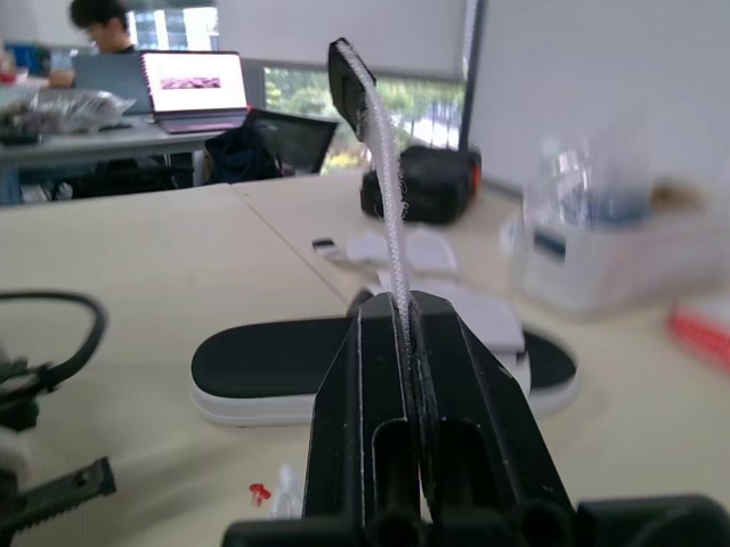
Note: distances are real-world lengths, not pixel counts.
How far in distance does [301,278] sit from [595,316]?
0.30 metres

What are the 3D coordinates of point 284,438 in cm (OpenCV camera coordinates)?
(-5.2, 10.1, 28.1)

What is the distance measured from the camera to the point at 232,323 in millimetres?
393

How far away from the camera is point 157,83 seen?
1329 mm

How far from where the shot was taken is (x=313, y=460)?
2.39 inches

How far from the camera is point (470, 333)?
77 mm

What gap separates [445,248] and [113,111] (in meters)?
1.04

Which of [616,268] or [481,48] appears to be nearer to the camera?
[616,268]

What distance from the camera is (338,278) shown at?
47.8cm

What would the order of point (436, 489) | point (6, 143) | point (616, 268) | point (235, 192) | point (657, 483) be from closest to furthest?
point (436, 489)
point (657, 483)
point (616, 268)
point (235, 192)
point (6, 143)

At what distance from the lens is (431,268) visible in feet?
1.65

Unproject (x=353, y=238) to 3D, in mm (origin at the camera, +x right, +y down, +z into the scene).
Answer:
(-18, -50, 579)

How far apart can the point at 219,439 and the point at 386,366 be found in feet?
0.80

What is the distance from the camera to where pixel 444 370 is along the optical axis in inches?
2.62

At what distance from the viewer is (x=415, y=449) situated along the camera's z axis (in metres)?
0.06

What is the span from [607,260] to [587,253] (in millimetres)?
16

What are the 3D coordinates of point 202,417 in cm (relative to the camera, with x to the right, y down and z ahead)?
(-10.7, 9.1, 28.9)

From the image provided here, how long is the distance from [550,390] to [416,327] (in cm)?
26.3

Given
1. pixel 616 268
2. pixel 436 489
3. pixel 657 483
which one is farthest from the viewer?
pixel 616 268

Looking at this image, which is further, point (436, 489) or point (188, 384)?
point (188, 384)

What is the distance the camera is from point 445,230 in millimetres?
619

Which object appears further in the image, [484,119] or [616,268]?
[484,119]

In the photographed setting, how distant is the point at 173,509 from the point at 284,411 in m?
0.08
